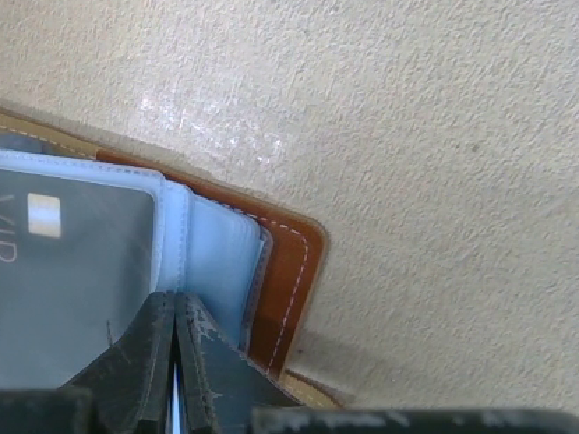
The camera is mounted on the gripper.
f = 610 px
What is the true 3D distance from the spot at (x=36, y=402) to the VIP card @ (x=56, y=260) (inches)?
About 4.8 in apart.
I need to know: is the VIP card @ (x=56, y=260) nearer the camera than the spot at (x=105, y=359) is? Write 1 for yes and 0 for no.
0
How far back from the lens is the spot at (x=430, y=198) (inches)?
Approximately 5.0 in.
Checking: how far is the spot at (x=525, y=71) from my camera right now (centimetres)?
That's 11.5 cm.
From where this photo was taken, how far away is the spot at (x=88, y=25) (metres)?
I'd estimate 0.133 m.
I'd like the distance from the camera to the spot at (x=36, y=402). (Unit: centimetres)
I'd estimate 3.2 cm.
